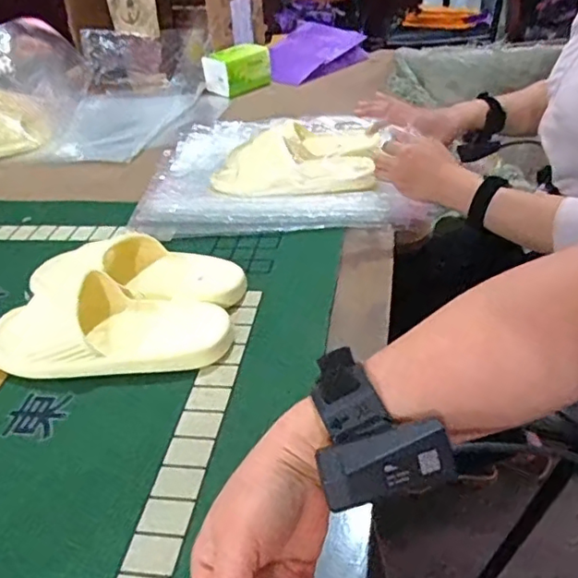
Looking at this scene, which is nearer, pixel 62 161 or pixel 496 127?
pixel 496 127

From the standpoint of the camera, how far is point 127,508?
46.3 cm

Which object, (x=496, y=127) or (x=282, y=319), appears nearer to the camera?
(x=282, y=319)

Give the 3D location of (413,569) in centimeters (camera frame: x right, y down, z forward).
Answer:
(23.6, 53.3, 110.4)

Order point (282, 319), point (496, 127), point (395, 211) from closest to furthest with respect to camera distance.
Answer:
1. point (282, 319)
2. point (395, 211)
3. point (496, 127)

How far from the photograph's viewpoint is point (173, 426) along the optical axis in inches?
20.75

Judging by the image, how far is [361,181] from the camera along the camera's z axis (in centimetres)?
85.9

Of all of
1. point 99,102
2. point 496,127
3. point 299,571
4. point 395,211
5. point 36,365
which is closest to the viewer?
point 299,571

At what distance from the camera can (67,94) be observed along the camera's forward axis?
1266 millimetres

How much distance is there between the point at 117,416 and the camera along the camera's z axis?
1.790 feet

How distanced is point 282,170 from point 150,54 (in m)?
0.684

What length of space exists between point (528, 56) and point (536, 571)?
974 mm

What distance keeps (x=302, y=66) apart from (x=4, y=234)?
2.791ft

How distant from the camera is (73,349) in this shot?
568 millimetres

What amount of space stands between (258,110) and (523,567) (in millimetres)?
1094

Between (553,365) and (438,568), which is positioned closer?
(553,365)

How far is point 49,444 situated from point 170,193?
1.410 feet

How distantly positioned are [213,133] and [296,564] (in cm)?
83.7

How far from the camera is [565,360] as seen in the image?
1.032ft

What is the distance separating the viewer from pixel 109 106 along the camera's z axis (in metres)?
1.287

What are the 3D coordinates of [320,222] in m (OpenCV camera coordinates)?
(0.043, -0.090, 0.783)

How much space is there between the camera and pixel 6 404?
0.569 m

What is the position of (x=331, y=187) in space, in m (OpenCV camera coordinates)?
(0.062, -0.148, 0.852)
